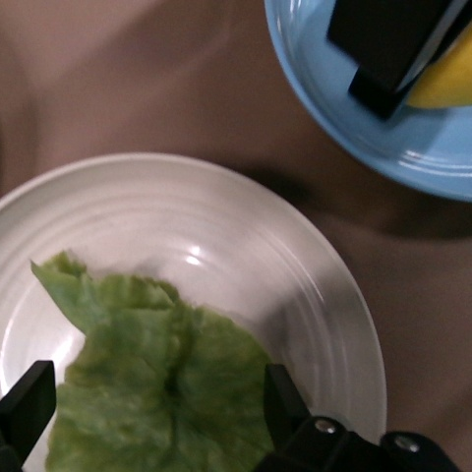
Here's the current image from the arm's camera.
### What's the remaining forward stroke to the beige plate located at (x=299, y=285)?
0.6 cm

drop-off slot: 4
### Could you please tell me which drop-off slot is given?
Slot 4

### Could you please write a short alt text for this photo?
A leafy green item rests on a pale plate beneath black gripper fingers.

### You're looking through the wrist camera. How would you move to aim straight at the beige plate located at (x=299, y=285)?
right 6.1 cm / up 4.2 cm

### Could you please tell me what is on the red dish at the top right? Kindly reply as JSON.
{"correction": "The dish at the top right is blue, not red.", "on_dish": "a yellow object, partly hidden by a black object"}

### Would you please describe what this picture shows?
Seen from above, a whitish plate holds a green leafy item between two black gripper fingers, while a blue dish with a yellow object and a black device sits at the top right on a brownish surface.

